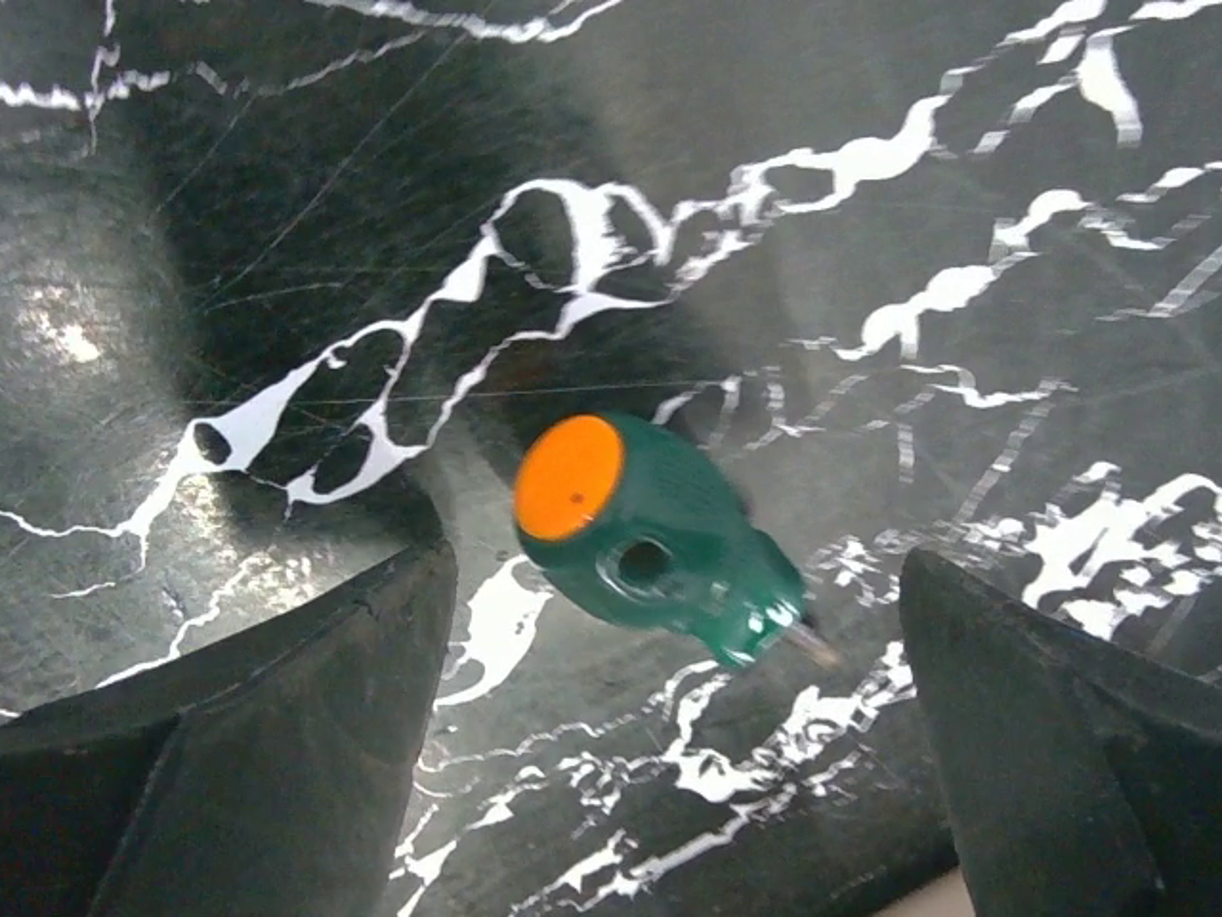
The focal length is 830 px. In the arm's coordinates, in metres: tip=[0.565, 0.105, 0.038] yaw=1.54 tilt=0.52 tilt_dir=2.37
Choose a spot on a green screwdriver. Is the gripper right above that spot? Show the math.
Green screwdriver: at (636, 533)
Where the gripper would land: (672, 564)
Offset right in the picture: about -0.011 m
Offset up in the picture: about 0.017 m
Picture right, in the arm's axes = (cos(yaw), sin(yaw)) = (cos(1.54), sin(1.54)) = (0.031, 1.000)
Picture up, in the arm's axes = (-sin(yaw), cos(yaw)) = (-1.000, 0.031)
Move = offset right * picture right + offset up * picture up = -0.011 * (0.031, 1.000) + 0.017 * (-1.000, 0.031) = (-0.017, -0.010) m
Goal = tip + move = (0.565, 0.105) + (-0.017, -0.010) = (0.548, 0.095) m
Length of the move = sqrt((-0.017)^2 + (-0.010)^2) = 0.01972 m
Lined up (within 0.02 m)? 0.01972 < 0.02, so yes
